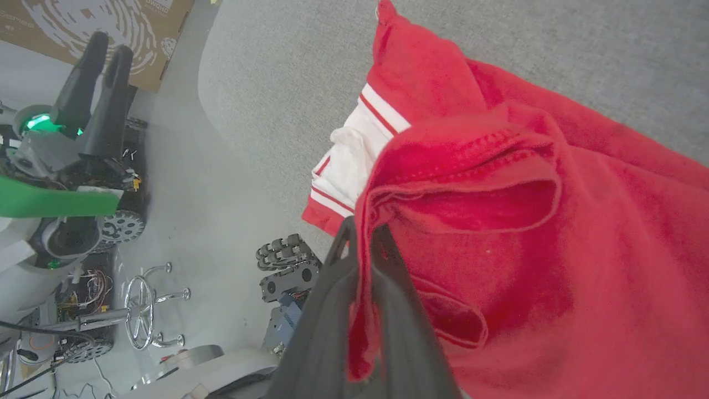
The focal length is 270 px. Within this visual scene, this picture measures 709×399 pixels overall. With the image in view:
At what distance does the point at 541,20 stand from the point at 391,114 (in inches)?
3.95

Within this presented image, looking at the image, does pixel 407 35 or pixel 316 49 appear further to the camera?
pixel 316 49

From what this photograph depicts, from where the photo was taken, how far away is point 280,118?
288 mm

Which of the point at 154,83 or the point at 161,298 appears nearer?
the point at 161,298

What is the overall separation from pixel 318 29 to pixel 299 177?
0.142 meters

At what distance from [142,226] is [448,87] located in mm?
2134

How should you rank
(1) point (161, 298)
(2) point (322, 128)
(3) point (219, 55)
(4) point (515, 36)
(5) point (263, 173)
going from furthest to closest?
(1) point (161, 298) → (3) point (219, 55) → (5) point (263, 173) → (2) point (322, 128) → (4) point (515, 36)

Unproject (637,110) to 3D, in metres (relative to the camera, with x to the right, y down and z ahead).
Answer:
(0.140, -0.043, 0.129)

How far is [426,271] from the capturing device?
0.470ft

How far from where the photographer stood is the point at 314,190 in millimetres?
229

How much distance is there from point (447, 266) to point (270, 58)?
0.286m

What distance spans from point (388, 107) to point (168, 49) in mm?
2280

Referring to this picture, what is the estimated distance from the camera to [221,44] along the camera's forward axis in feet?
1.209

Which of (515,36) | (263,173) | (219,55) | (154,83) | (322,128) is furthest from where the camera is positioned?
(154,83)

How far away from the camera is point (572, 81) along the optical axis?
14.4cm

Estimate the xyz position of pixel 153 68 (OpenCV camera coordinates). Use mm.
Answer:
(-1376, -886, 1812)

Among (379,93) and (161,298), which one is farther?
(161,298)

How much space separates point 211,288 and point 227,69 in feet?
4.091

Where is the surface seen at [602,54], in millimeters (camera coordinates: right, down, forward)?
(130, -76, 138)

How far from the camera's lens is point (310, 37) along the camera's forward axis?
26.4cm

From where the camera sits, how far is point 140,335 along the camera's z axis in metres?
1.632

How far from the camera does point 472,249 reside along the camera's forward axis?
0.139m

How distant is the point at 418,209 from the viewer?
0.129 meters
